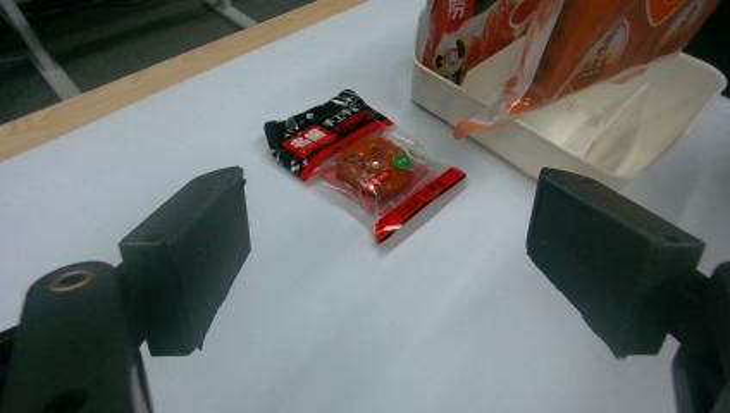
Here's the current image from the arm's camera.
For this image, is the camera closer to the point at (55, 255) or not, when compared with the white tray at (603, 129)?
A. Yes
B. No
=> A
